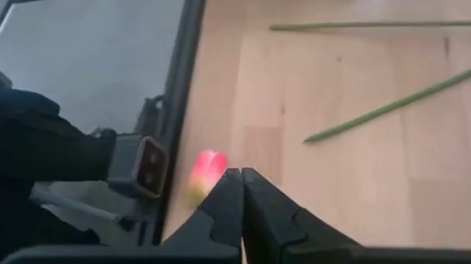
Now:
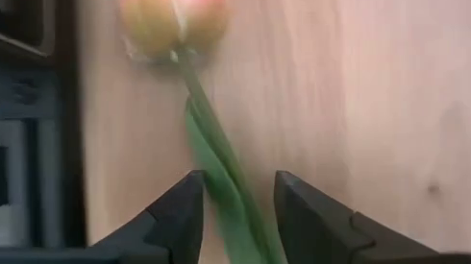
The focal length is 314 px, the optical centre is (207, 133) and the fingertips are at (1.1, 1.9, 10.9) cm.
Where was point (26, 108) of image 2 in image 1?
[144, 217]
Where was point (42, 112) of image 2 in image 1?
[150, 220]
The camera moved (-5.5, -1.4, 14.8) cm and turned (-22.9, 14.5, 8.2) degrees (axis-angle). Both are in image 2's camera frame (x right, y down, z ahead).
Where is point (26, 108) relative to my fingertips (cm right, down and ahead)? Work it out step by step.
In image 1: (144, 217)
Lens distortion: small
Corrected for the turn = (144, 217) rotated by (22.9, -14.5, -8.2) degrees = (62, 105)
Parallax in x = 62 - 26 = 36 px
Pixels from centre = 62 - 207 = -145 px
Depth = (focal length * move right - pixels from centre * move ahead) / parallax = (314 * (-5.5) - (-145) * 14.8) / 36 = (-1727 - (-2146)) / 36 = 419 / 36 = 11.6 cm
Right of the camera = (x - centre x) * depth / focal length = (26 - 207) * 11.6 / 314 = -6.7 cm
Down from the camera = (y - centre y) * depth / focal length = (108 - 133) * 11.6 / 314 = -0.9 cm
From the fingertips = (right, down, depth) - fingertips = (-6.7, -0.9, 11.6) - (1.1, 1.9, 10.9) = (-7.8, -2.8, 0.7) cm
Would the fingertips close on that exact spot? no
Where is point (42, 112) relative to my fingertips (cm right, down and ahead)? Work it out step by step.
In image 1: (150, 220)
Lens distortion: small
Corrected for the turn = (150, 220) rotated by (22.9, -14.5, -8.2) degrees = (70, 107)
Parallax in x = 70 - 42 = 28 px
Pixels from centre = 70 - 207 = -137 px
Depth = (focal length * move right - pixels from centre * move ahead) / parallax = (314 * (-5.5) - (-137) * 14.8) / 28 = (-1727 - (-2027.6)) / 28 = 300.6 / 28 = 10.7 cm
Right of the camera = (x - centre x) * depth / focal length = (42 - 207) * 10.7 / 314 = -5.6 cm
Down from the camera = (y - centre y) * depth / focal length = (112 - 133) * 10.7 / 314 = -0.7 cm
From the fingertips = (right, down, depth) - fingertips = (-5.6, -0.7, 10.7) - (1.1, 1.9, 10.9) = (-6.7, -2.6, -0.2) cm
Would the fingertips close on that exact spot? no
